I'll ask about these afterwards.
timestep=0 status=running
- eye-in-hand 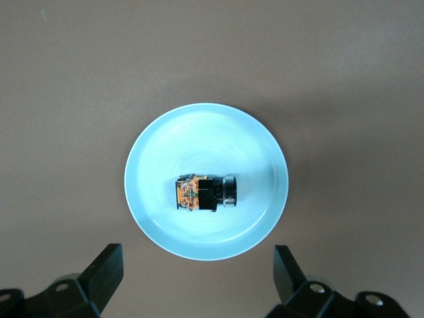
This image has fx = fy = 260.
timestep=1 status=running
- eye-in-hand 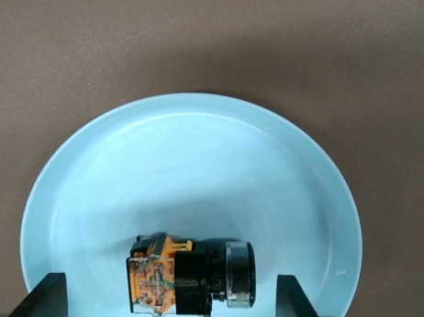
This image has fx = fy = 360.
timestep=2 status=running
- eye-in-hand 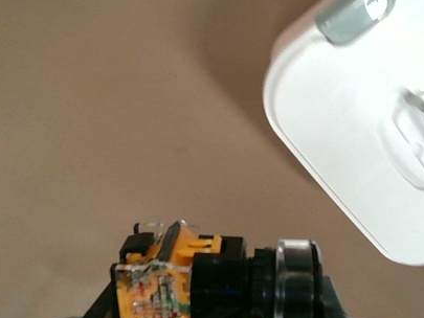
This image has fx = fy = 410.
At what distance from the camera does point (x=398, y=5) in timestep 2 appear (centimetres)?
31.7 cm.
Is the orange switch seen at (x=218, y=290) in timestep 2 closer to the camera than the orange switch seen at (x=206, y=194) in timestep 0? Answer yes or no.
Yes.
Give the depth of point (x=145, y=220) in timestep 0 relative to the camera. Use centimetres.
30.7 cm.
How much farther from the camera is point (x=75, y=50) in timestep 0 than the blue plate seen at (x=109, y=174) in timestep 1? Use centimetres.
8.6 cm.
